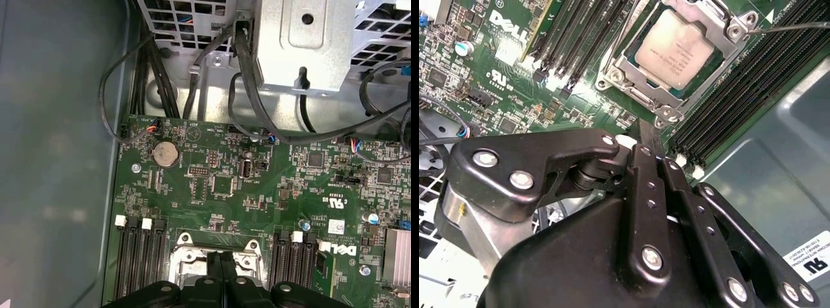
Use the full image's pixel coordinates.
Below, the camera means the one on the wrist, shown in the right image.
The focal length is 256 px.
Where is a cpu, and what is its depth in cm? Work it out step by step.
Pixel: (679, 54)
Endpoints: (648, 32), (701, 68)
Apparent size = √((701 - 648)² + (68 - 32)²) = 64 px
Real size ≈ 4.4 cm
Distance from the camera = focal length · real size / apparent size = 256 · 4.4 / 64 = 17.6 cm
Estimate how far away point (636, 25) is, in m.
0.167
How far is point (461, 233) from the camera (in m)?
0.077
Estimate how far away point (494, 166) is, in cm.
6.9
